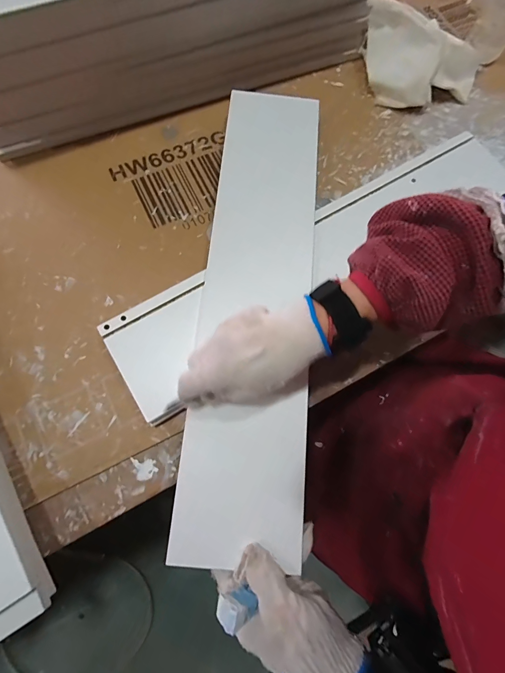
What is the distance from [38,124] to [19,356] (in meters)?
0.292

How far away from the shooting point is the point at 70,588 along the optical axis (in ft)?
3.113

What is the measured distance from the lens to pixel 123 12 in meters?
0.354

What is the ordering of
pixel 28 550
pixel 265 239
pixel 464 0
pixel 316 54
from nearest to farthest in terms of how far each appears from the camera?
pixel 28 550 → pixel 265 239 → pixel 316 54 → pixel 464 0

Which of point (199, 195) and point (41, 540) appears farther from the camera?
point (199, 195)

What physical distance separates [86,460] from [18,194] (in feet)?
1.133

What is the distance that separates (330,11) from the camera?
45.5 centimetres

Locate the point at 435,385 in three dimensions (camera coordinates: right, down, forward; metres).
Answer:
(0.222, 0.059, 0.399)

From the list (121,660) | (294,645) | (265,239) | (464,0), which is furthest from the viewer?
(121,660)

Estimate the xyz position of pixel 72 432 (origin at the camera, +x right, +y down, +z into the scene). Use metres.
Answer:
(-0.191, 0.102, 0.348)

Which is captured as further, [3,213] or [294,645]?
[3,213]

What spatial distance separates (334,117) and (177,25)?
237 mm

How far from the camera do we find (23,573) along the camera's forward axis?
278 mm

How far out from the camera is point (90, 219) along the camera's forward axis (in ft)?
1.372

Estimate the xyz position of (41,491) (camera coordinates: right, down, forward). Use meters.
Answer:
(-0.214, 0.158, 0.333)

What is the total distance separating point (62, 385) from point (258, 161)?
0.360 metres

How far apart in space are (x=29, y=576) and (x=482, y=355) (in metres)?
0.532

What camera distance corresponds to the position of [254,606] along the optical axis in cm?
26.1

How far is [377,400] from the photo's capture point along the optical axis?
45.8 cm

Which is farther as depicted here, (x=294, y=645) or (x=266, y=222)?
(x=266, y=222)

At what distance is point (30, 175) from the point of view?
0.427 m

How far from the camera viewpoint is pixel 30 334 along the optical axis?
37.5 cm

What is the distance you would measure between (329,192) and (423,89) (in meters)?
0.217
